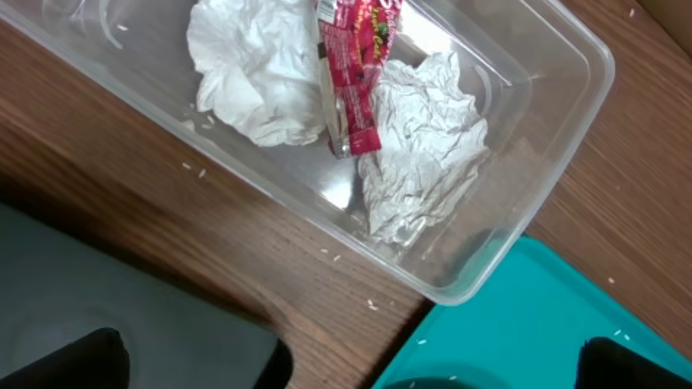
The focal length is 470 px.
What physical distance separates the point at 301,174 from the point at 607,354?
0.283 m

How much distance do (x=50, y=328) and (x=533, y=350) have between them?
0.378 m

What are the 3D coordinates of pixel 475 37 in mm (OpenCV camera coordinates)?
(98, -120, 355)

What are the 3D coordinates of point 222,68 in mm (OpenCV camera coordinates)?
(-80, -81, 305)

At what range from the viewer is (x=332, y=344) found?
0.375 m

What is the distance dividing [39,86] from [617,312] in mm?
486

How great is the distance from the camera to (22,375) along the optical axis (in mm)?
72

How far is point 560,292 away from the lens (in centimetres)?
40.3

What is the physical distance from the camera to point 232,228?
35.1 cm

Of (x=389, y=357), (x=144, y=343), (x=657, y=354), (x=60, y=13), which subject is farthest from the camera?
(x=657, y=354)

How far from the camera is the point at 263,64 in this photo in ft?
1.029

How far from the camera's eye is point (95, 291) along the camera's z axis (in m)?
0.335

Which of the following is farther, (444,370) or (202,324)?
(444,370)

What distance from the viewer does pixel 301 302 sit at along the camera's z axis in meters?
0.367

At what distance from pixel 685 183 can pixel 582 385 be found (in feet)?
1.368

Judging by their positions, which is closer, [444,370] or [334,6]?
[334,6]

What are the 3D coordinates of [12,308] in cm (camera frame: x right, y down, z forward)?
(-23.0, 7.8, 32.7)

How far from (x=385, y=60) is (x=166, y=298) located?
23.1 centimetres

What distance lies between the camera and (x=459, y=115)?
1.152ft

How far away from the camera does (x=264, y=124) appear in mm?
321

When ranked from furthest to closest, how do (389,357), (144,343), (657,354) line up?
(657,354) → (389,357) → (144,343)

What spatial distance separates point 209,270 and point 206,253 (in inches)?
0.52
